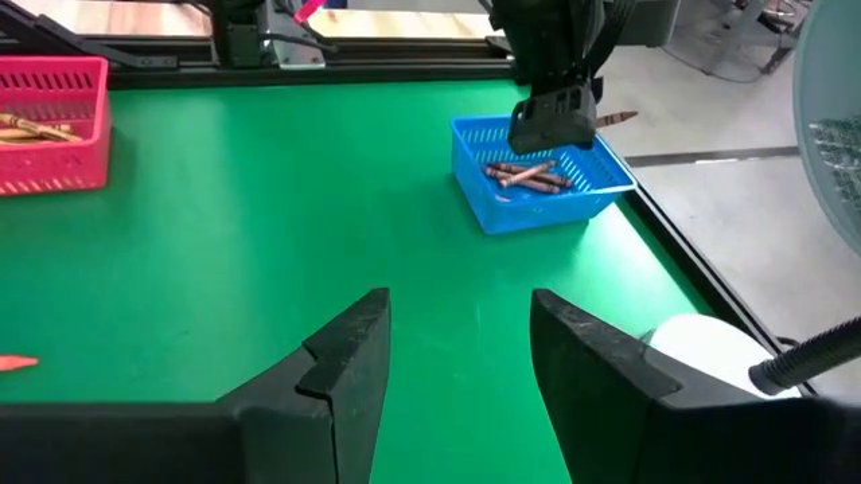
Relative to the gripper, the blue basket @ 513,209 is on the right.
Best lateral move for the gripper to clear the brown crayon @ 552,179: left.
